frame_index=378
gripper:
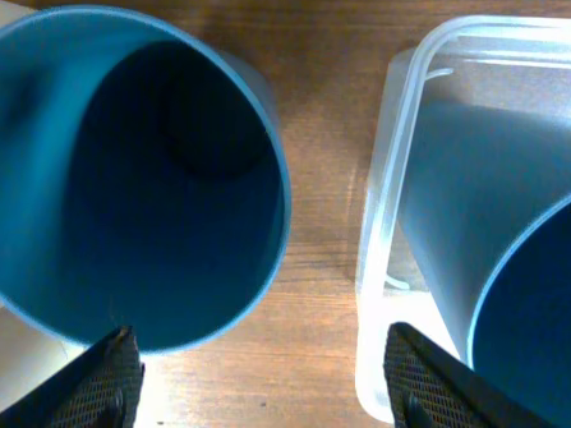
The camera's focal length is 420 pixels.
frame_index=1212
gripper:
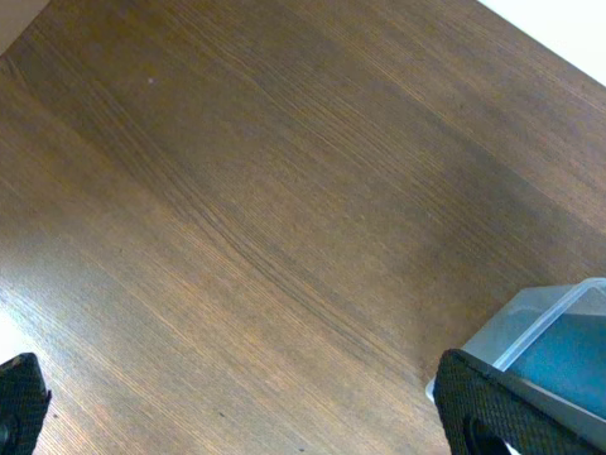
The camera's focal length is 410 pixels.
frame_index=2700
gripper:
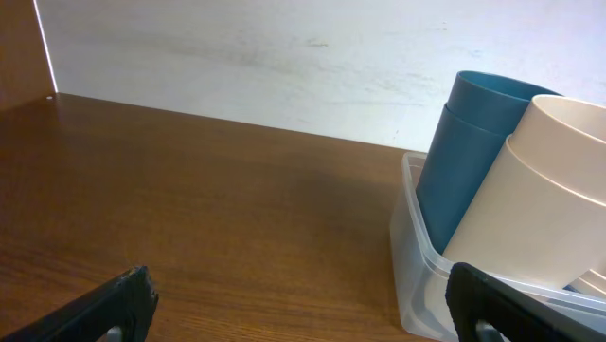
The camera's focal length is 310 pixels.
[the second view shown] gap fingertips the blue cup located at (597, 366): 326 mm
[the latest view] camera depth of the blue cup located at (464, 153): 251 mm
